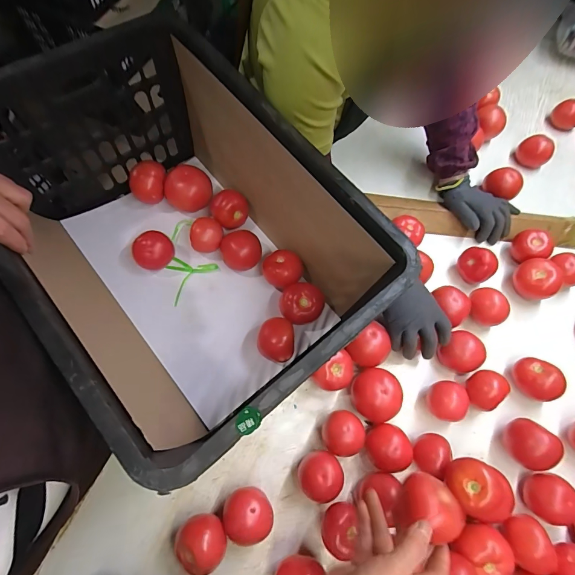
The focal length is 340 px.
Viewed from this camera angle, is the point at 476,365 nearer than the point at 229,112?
No

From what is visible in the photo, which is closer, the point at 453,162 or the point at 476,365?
the point at 476,365

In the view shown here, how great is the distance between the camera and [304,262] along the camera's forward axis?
579mm

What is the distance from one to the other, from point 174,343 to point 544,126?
0.980 metres

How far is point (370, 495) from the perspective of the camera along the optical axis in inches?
15.43

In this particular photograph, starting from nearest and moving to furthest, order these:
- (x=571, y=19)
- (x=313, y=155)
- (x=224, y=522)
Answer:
(x=313, y=155)
(x=224, y=522)
(x=571, y=19)

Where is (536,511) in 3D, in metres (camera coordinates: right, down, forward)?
(0.354, 0.318, 0.478)

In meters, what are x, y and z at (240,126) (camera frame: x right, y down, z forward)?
(-0.067, -0.226, 0.472)

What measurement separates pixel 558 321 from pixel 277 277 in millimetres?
520

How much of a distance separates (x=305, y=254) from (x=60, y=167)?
0.399 metres

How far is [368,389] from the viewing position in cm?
50.3

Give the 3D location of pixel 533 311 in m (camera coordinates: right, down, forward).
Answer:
(0.451, 0.044, 0.617)

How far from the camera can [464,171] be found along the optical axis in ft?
2.125

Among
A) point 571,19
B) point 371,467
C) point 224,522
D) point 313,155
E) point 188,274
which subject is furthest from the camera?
point 571,19

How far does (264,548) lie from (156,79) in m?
0.697

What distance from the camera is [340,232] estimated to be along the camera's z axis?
436 millimetres

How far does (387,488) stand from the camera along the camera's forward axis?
18.36 inches

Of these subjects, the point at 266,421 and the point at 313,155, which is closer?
the point at 313,155

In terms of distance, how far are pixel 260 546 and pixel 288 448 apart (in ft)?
0.423

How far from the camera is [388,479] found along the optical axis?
0.473m

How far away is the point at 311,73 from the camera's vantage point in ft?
1.258

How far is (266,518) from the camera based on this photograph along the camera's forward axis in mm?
445

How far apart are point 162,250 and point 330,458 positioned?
407 millimetres
